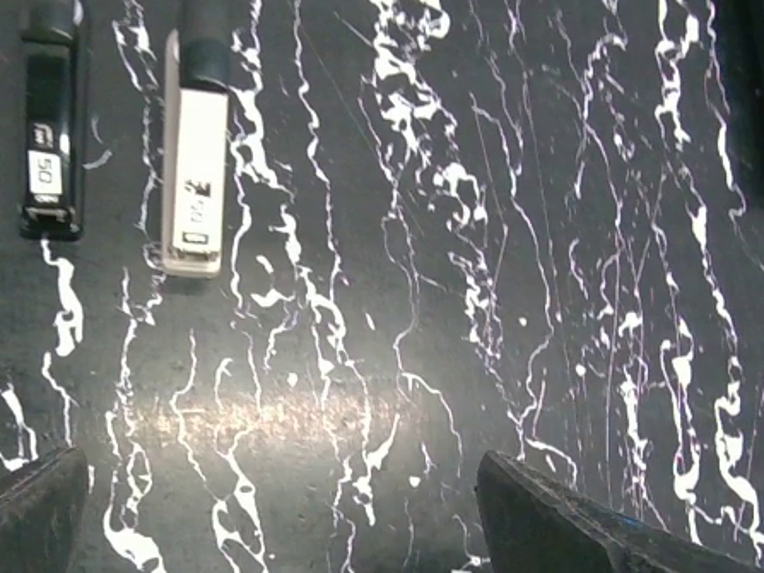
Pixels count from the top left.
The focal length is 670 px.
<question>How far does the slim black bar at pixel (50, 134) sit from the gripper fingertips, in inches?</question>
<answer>roughly 10.0 inches</answer>
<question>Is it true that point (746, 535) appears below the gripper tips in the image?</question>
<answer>yes</answer>
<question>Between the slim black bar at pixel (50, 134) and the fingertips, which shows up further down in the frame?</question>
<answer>the fingertips</answer>
